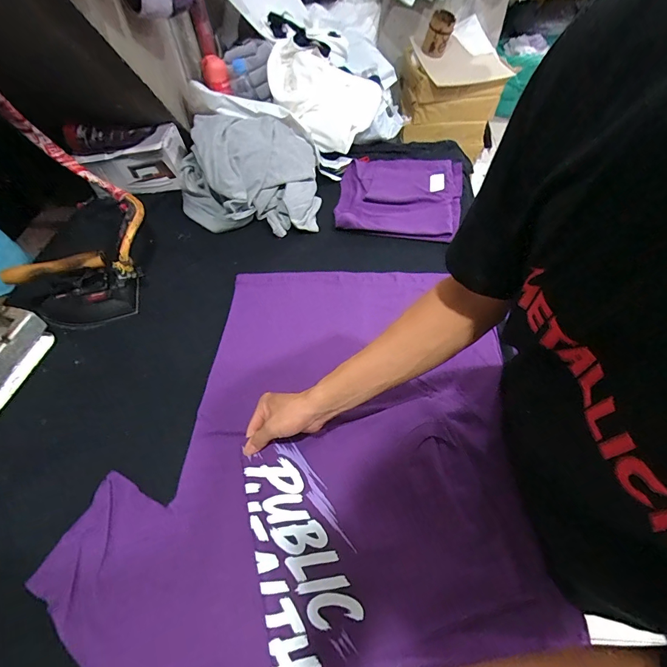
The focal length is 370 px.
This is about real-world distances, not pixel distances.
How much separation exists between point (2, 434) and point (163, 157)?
70.4 centimetres

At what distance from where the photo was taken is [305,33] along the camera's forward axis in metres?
1.114

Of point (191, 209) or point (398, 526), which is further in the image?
point (191, 209)

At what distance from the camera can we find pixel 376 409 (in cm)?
60.2

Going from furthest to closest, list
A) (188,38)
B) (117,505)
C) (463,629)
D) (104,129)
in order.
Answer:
(188,38) → (104,129) → (117,505) → (463,629)

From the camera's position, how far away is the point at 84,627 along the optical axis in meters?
0.464

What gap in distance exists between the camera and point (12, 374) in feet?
2.224

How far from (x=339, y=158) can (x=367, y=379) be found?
77.6 cm

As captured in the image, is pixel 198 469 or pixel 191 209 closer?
pixel 198 469

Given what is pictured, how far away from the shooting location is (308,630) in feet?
1.438

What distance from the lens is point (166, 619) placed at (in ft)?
1.520

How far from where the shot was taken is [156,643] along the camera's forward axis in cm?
44.8

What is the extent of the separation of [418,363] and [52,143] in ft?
2.818

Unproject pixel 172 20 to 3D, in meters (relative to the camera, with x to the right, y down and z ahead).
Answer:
(-0.384, -0.748, 0.889)

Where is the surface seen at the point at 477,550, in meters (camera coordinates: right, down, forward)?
(0.187, 0.282, 0.484)

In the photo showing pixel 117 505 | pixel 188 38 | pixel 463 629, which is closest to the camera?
pixel 463 629

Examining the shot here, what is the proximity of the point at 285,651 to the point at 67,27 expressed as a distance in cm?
91.7

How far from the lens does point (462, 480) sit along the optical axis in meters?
0.536

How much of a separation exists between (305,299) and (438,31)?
134.4cm

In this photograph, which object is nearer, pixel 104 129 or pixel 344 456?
pixel 344 456

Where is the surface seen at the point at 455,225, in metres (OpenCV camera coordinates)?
(0.284, -0.251, 0.861)

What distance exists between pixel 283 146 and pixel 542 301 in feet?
2.750

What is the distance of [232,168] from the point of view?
0.850m
